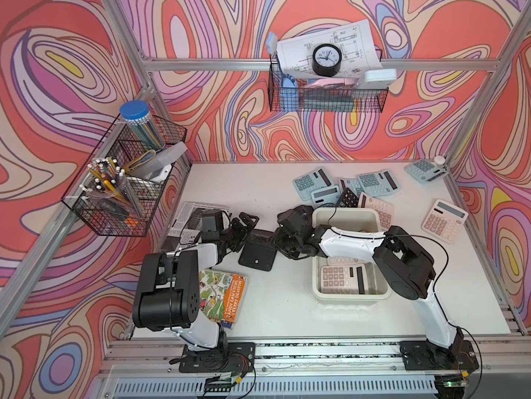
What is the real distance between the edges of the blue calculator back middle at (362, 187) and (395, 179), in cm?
14.7
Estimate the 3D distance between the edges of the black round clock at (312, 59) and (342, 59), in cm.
8.6
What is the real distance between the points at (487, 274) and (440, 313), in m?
0.46
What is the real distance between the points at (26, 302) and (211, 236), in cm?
36.9
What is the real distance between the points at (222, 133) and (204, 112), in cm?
11.4
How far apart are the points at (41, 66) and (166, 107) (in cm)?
46.2
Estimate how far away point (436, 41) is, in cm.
88.3
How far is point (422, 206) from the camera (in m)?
1.07
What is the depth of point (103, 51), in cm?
75.3
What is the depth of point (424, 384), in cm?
71.4
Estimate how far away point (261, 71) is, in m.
0.96
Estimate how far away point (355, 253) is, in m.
0.61
